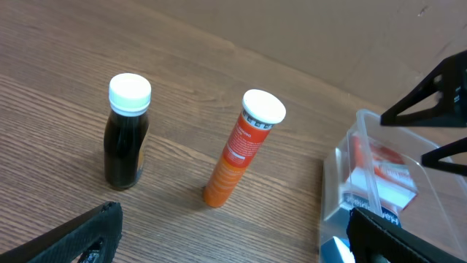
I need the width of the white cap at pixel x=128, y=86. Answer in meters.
Around 0.028 metres
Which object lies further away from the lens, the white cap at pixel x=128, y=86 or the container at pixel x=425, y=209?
The container
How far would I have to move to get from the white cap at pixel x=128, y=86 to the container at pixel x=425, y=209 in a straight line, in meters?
Around 0.462 metres
